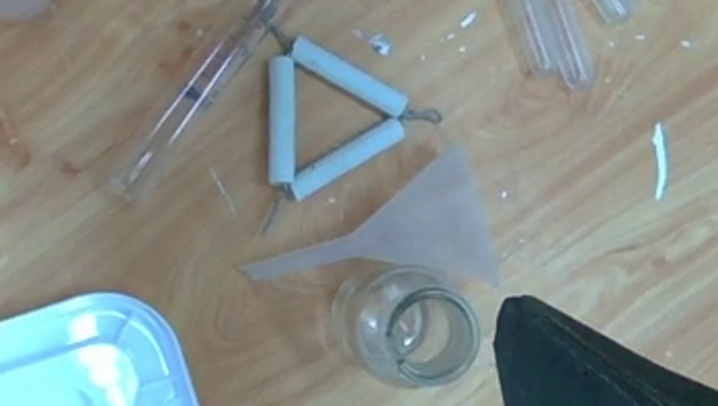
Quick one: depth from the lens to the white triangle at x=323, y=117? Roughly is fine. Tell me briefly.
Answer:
The white triangle at x=323, y=117 sits 15 inches from the camera.
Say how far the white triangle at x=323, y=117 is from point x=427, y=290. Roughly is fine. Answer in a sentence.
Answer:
As the crow flies, the white triangle at x=323, y=117 to point x=427, y=290 is 4 inches.
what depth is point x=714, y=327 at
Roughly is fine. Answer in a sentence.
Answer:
From the viewpoint of this photo, point x=714, y=327 is 16 inches away.
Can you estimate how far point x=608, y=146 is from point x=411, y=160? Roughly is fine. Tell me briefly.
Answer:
distance from point x=411, y=160 to point x=608, y=146 is roughly 4 inches
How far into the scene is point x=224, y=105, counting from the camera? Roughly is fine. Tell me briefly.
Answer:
The distance between the lens and point x=224, y=105 is 15 inches.
